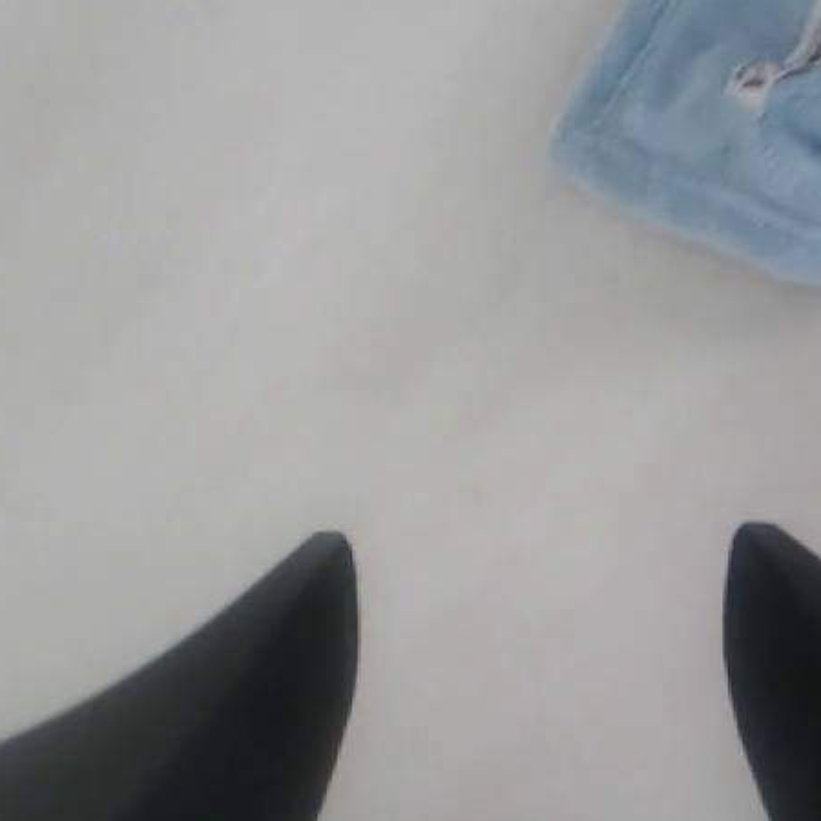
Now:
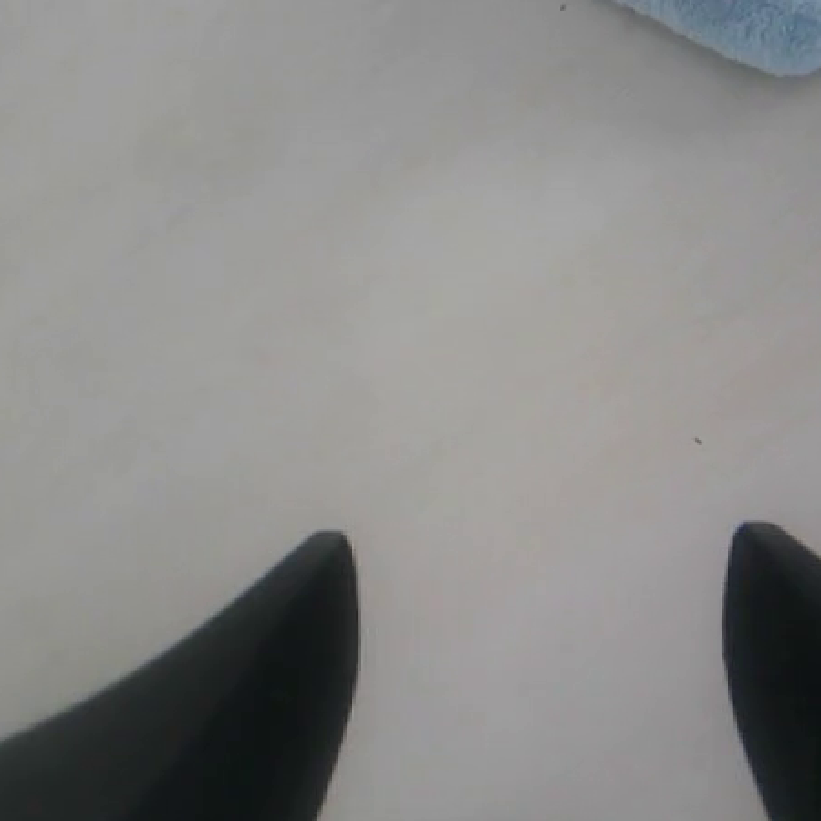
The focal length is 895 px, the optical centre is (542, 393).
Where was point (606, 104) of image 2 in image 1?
[679, 321]
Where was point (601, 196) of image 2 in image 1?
[685, 397]
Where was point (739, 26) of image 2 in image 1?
[781, 257]
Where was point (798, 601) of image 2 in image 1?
on the gripper
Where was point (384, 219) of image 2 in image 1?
[509, 426]
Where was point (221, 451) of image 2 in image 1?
[403, 622]
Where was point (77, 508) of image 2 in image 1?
hidden
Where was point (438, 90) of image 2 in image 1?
[540, 318]
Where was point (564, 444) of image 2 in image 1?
[683, 608]
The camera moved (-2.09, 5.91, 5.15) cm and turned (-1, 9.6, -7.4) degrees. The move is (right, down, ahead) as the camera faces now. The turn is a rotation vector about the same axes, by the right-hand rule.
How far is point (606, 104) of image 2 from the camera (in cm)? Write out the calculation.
Match in image 1: (679, 321)
Lens distortion: small
Without the rotation = (679, 321) rotated by (1, -9.6, 7.4) degrees = (537, 315)
Parallax in y = 315 - 104 = 211 px
Pixels from centre = 315 - 393 = -78 px
Depth = (focal length · move down - pixels from centre · move ahead) / parallax = (895 · 5.91 - (-78) · 5.15) / 211 = (5289.45 - (-401.7)) / 211 = 5691.15 / 211 = 27.0 cm
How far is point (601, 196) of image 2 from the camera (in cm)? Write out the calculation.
Match in image 1: (685, 397)
Lens distortion: small
Without the rotation = (685, 397) rotated by (1, -9.6, 7.4) degrees = (534, 390)
Parallax in y = 390 - 196 = 194 px
Pixels from centre = 390 - 393 = -3 px
Depth = (focal length · move down - pixels from centre · move ahead) / parallax = (895 · 5.91 - (-3) · 5.15) / 194 = (5289.45 - (-15.45)) / 194 = 5304.9 / 194 = 27.3 cm
